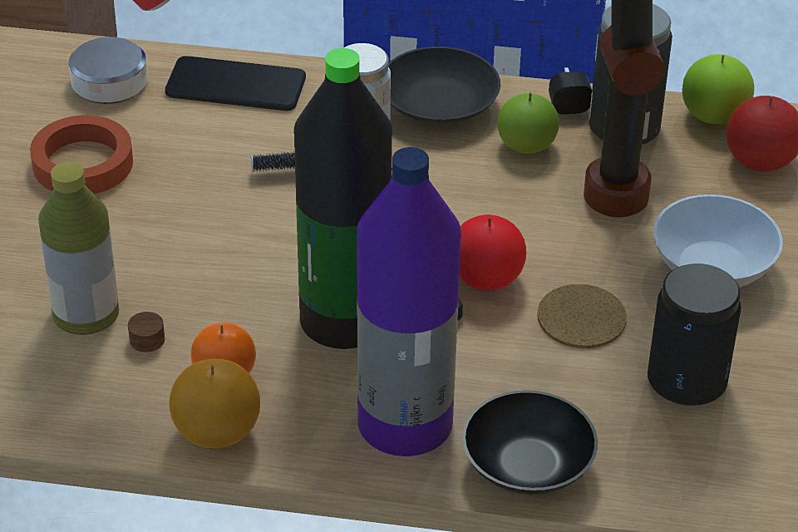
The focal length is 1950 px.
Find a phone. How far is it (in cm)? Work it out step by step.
Location: (235, 83)
Edges: (170, 75), (301, 90)
Apparent span = √((301 - 170)² + (90 - 75)²) = 132 px
True span ≈ 14.8 cm
Depth = focal length · true span / apparent span = 1950 · 14.8 / 132 = 218.6 cm
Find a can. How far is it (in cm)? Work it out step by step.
Location: (108, 70)
Edges: (70, 74), (146, 66)
Apparent span = √((146 - 70)² + (74 - 66)²) = 76 px
True span ≈ 8.3 cm
Depth = focal length · true span / apparent span = 1950 · 8.3 / 76 = 213.0 cm
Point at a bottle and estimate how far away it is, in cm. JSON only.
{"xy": [337, 194], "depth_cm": 173.7}
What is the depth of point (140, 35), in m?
3.580
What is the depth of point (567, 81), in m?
2.123
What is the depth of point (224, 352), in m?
1.789
